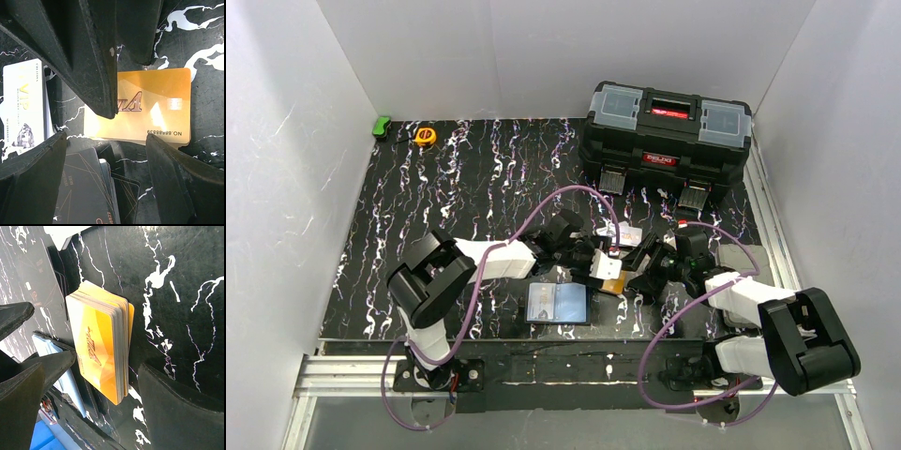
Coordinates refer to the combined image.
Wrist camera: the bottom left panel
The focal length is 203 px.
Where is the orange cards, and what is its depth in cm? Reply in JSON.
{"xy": [101, 352], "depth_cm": 15.4}
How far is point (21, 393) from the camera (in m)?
0.100
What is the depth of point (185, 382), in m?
0.123
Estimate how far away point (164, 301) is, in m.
0.110
